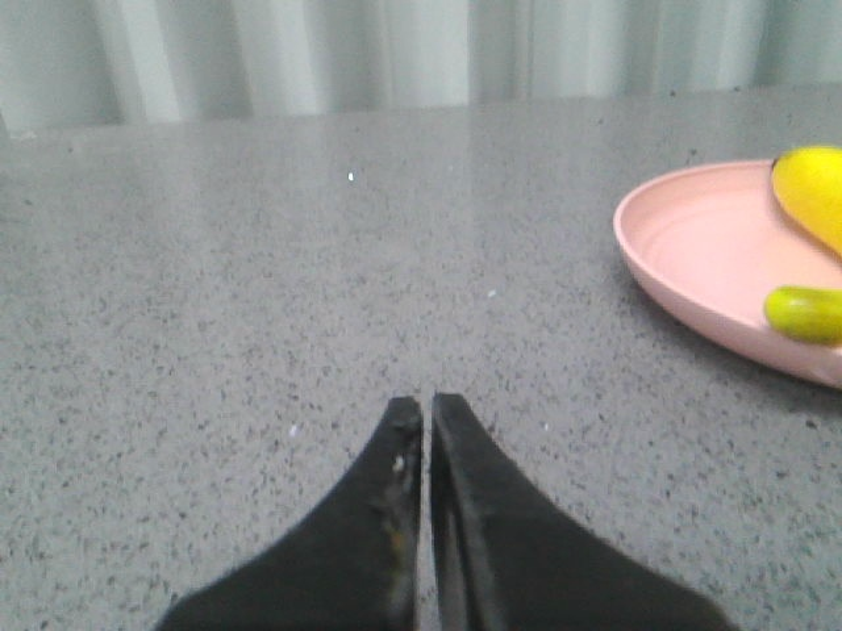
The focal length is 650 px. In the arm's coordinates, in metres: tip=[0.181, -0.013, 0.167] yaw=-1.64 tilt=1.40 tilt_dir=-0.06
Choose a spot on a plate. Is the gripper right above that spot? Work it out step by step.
Plate: at (699, 258)
Going straight down, the gripper lands: below the picture
Error right in the picture ~ 0.137 m
Error up in the picture ~ 0.201 m
Picture right, in the arm's axes = (cos(yaw), sin(yaw)) = (cos(-1.64), sin(-1.64)) = (-0.069, -0.998)
Picture up, in the arm's axes = (-sin(yaw), cos(yaw)) = (0.998, -0.069)
Move = error right * picture right + error up * picture up = 0.137 * (-0.069, -0.998) + 0.201 * (0.998, -0.069) = (0.191, -0.151) m
Target = tip + move = (0.181, -0.013) + (0.191, -0.151) = (0.372, -0.164) m
Length of the move = sqrt(0.191**2 + (-0.151)**2) = 0.243 m
Lined up (within 0.02 m)? 0.243 >= 0.02, so no
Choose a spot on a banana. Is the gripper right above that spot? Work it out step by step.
Banana: at (816, 191)
Going straight down, the gripper lands: below the picture
Error right in the picture ~ 0.194 m
Error up in the picture ~ 0.216 m
Picture right, in the arm's axes = (cos(yaw), sin(yaw)) = (cos(-1.64), sin(-1.64)) = (-0.069, -0.998)
Picture up, in the arm's axes = (-sin(yaw), cos(yaw)) = (0.998, -0.069)
Move = error right * picture right + error up * picture up = 0.194 * (-0.069, -0.998) + 0.216 * (0.998, -0.069) = (0.202, -0.209) m
Target = tip + move = (0.181, -0.013) + (0.202, -0.209) = (0.383, -0.222) m
Length of the move = sqrt(0.202**2 + (-0.209)**2) = 0.291 m
Lined up (within 0.02 m)? 0.291 >= 0.02, so no
